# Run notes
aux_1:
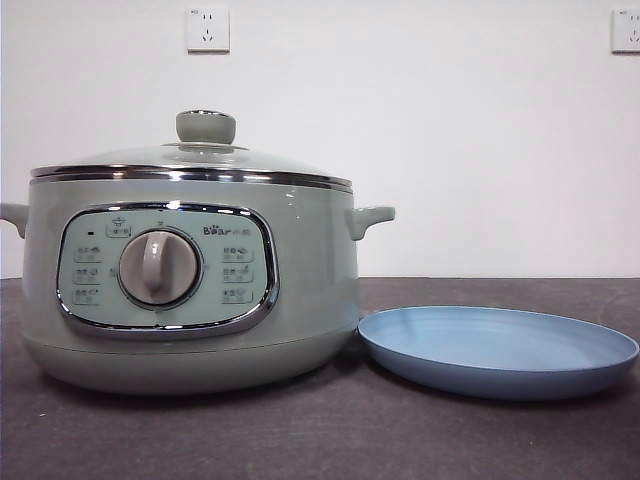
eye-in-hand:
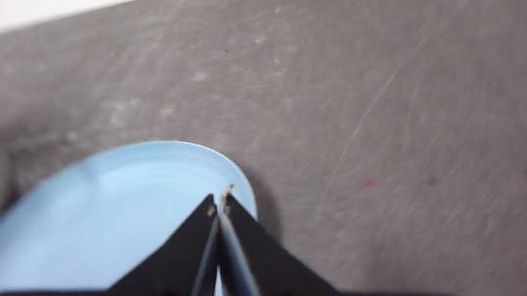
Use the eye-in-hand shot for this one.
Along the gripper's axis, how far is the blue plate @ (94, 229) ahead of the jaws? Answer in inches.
6.3 inches
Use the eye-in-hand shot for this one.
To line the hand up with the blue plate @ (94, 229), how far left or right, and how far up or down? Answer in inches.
left by 3.6 inches, down by 4.7 inches
